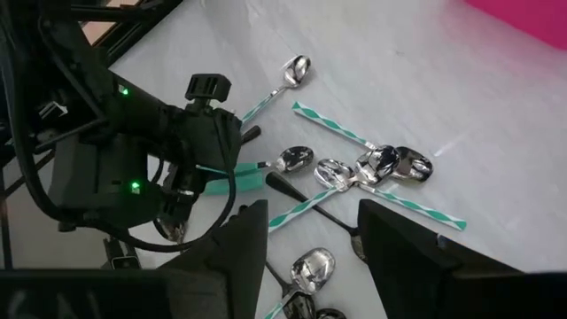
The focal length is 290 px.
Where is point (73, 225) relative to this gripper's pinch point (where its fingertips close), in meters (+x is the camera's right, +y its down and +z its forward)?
(-0.160, 0.027, 0.092)

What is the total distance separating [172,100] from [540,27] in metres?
0.527

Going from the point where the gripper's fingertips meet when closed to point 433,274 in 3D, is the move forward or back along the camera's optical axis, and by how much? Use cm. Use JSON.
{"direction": "back", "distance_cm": 4.8}

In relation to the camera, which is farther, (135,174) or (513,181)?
(513,181)

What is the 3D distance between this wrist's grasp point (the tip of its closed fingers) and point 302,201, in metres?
0.268

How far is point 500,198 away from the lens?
0.992 feet

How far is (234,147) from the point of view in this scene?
0.292 meters

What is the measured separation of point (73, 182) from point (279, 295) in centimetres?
26.0

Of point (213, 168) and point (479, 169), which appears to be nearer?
point (213, 168)

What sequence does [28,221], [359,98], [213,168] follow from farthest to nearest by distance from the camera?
1. [28,221]
2. [359,98]
3. [213,168]

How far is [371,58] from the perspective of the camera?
1.308ft

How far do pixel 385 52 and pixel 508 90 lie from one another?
15.3 centimetres

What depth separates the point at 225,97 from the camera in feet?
1.119

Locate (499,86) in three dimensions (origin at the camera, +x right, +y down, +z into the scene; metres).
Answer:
(0.252, -0.088, 0.333)

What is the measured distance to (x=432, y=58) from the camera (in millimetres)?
369

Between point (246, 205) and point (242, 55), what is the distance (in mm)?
254

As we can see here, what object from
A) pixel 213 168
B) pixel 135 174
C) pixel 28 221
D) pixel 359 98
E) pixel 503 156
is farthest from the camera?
pixel 28 221

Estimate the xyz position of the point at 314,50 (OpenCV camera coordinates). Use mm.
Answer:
(45, -169, 436)

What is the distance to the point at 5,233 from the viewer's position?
0.584 metres

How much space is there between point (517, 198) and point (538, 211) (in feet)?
0.067

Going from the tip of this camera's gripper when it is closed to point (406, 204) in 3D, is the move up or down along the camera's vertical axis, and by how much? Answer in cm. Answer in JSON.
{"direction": "down", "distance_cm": 3.1}

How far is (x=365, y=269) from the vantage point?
32.9 centimetres

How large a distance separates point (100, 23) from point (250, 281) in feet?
2.476

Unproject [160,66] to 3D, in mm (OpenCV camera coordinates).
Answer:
(-239, -184, 549)

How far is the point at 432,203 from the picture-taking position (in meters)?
0.323

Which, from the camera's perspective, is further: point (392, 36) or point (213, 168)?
point (392, 36)

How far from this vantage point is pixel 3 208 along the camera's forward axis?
607mm
